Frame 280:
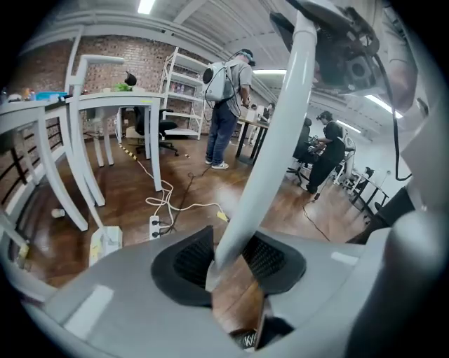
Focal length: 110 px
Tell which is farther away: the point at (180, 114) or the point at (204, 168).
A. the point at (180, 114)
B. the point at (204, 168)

A

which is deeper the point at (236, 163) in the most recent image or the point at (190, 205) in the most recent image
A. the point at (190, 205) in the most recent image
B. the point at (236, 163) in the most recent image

B

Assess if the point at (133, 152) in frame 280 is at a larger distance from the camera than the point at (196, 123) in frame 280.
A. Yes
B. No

B

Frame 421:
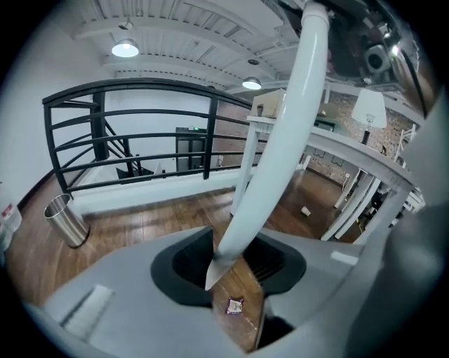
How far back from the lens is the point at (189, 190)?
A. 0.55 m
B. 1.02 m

B

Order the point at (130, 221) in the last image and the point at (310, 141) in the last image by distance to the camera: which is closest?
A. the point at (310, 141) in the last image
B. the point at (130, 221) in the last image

A

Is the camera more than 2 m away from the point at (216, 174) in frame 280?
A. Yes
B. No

B

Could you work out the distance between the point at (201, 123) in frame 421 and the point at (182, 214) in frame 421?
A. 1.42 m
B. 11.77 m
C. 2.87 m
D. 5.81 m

D

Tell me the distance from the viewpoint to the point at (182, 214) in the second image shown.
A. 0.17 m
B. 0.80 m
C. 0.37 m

B

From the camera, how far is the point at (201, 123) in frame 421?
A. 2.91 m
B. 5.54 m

B

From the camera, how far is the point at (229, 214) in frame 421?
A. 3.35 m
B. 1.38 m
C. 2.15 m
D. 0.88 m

D

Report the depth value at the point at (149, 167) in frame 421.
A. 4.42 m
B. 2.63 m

A

